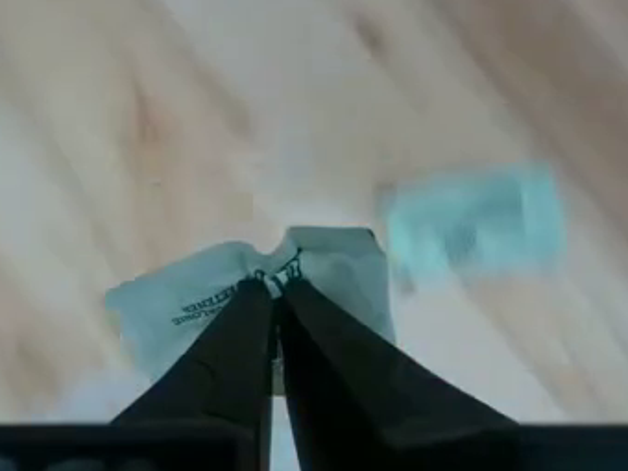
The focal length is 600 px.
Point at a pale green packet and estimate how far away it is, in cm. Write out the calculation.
Pixel: (475, 224)
Endpoints: (388, 234), (563, 213)
Apparent size = sqrt((563 - 388)^2 + (234 - 213)^2) = 176 px
True size: about 6.0 cm
Depth = focal length * true size / apparent size = 600 * 6.0 / 176 = 20.5 cm
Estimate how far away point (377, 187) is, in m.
0.222
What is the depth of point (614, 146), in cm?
20.1
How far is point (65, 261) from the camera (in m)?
0.258
